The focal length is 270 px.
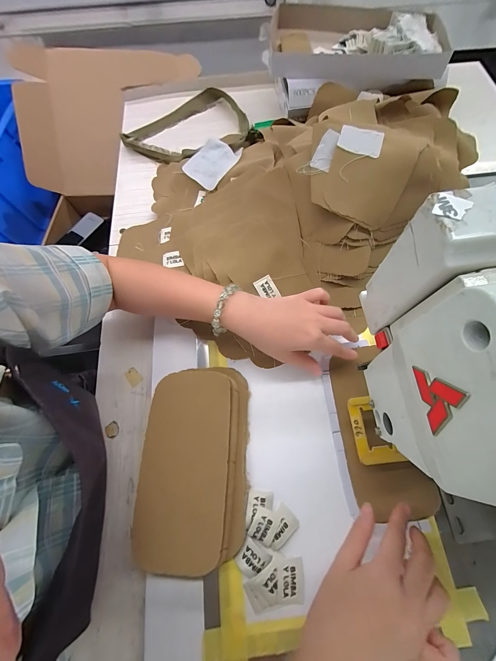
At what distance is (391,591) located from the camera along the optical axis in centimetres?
23.2

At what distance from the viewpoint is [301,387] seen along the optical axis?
0.351m

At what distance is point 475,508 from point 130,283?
1.448 ft

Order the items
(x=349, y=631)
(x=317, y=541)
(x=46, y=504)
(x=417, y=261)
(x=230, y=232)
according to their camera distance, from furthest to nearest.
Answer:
(x=230, y=232)
(x=317, y=541)
(x=46, y=504)
(x=349, y=631)
(x=417, y=261)

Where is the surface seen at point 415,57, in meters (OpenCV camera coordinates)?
(0.296, -0.482, 0.428)

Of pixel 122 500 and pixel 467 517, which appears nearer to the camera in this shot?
pixel 467 517

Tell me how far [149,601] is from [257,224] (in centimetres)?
46.2

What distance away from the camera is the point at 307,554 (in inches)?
11.90

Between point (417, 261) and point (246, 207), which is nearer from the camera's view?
point (417, 261)

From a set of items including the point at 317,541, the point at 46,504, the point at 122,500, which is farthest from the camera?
the point at 122,500

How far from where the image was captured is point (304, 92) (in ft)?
1.587

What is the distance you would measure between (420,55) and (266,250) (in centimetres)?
45.7

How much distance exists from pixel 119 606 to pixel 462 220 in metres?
0.470

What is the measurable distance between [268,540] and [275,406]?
0.443ft

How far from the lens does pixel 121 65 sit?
64.4 cm

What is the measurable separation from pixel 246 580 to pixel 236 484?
0.289 ft

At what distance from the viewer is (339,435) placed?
1.087 ft

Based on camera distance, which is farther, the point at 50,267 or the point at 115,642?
the point at 115,642

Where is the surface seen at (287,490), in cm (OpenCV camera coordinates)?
(4.8, 17.9, 32.0)

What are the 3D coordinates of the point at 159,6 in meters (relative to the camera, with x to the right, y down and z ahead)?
(-0.260, -0.964, 0.752)

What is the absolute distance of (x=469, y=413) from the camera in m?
0.130

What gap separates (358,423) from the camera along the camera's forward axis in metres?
0.316

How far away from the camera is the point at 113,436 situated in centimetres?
37.3
